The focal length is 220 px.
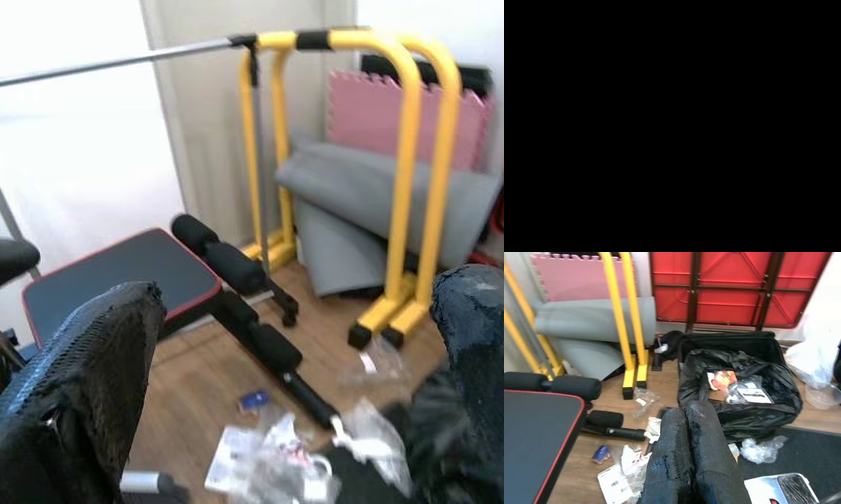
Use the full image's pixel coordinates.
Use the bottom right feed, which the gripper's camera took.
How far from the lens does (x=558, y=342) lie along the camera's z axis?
108.3 centimetres

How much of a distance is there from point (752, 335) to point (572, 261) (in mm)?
991

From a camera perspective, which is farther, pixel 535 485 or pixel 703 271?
pixel 703 271

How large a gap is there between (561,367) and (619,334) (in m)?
0.463

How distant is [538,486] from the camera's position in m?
0.406

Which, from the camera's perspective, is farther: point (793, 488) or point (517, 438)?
point (793, 488)

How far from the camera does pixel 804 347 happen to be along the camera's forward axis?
1.191 metres

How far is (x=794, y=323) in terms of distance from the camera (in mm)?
1220

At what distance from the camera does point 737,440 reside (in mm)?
885

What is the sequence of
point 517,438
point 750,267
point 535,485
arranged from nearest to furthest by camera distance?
1. point 535,485
2. point 517,438
3. point 750,267

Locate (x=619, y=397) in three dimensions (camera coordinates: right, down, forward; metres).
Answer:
(-0.294, 0.104, 1.143)

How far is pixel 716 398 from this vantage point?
938 millimetres

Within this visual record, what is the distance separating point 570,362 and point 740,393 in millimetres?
876

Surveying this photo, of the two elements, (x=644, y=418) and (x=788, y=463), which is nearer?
(x=788, y=463)

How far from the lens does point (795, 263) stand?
3.332 ft

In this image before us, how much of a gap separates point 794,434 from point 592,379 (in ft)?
2.929

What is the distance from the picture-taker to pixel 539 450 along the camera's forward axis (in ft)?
1.490

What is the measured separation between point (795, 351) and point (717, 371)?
53.3 cm

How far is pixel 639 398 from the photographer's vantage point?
108.7 centimetres

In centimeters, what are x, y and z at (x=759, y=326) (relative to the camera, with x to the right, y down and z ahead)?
(47.6, -29.1, 120.1)

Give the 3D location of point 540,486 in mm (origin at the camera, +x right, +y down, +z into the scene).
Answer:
(-257, 208, 405)

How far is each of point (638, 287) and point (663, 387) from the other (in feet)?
1.925

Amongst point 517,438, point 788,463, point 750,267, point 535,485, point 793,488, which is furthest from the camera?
point 750,267
